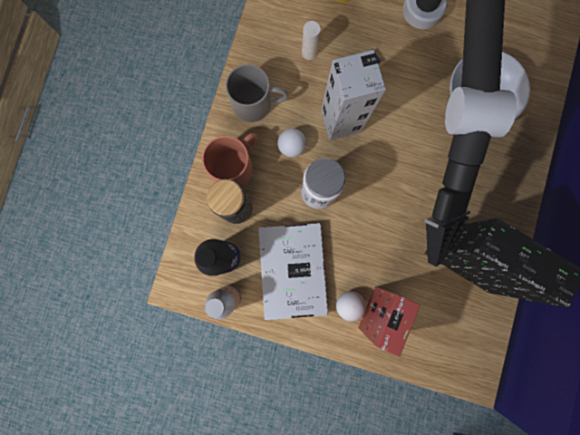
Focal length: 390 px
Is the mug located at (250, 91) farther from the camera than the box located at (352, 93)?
yes
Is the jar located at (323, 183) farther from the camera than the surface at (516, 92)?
no
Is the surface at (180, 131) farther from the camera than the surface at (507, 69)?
yes
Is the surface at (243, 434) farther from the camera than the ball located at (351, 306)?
yes
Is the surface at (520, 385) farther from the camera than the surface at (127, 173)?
no
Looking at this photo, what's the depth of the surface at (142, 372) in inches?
54.0
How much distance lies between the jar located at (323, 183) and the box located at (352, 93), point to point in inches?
5.9
